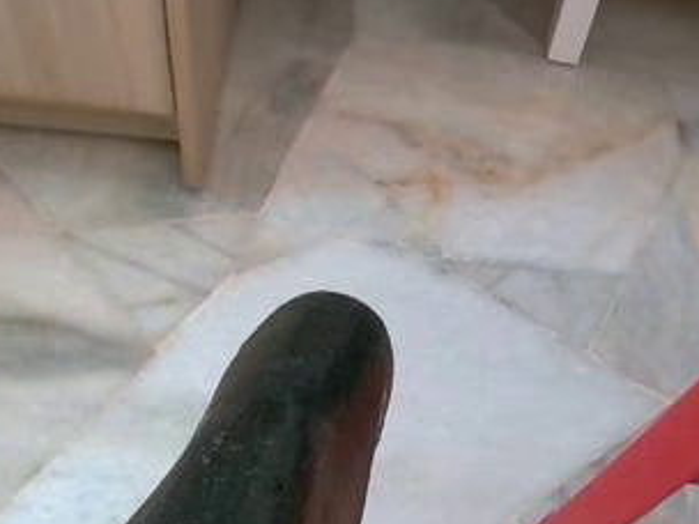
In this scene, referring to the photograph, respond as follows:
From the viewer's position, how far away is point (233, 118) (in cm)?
96.9

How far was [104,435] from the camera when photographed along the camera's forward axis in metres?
0.74

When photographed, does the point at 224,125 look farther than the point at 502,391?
Yes

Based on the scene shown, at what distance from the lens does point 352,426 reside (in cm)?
8.6

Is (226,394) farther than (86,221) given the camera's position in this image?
No

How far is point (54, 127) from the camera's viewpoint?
894 millimetres

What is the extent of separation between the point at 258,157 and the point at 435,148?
18.0 centimetres

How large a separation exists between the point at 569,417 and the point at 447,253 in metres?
0.20

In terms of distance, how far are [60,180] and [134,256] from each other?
0.361 feet

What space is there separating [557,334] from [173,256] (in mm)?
349

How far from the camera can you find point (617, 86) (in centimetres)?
107.0

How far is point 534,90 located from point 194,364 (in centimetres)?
50.9

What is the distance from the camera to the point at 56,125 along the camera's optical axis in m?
0.88

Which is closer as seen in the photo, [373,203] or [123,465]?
[123,465]

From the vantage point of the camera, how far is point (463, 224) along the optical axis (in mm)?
912

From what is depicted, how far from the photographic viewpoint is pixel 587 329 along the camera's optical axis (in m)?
0.84

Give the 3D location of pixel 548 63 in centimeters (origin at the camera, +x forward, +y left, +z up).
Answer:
(108.3, -23.1, 23.2)

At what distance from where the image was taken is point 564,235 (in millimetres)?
917

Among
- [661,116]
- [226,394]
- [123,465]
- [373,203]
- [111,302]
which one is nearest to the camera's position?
[226,394]

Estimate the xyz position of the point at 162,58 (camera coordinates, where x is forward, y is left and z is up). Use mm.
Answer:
(787, 146, 161)

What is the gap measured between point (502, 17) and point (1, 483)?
2.481 feet

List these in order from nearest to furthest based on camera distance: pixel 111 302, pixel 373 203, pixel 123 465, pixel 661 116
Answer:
1. pixel 123 465
2. pixel 111 302
3. pixel 373 203
4. pixel 661 116

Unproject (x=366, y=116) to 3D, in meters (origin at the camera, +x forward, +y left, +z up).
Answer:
(0.993, -0.019, 0.151)
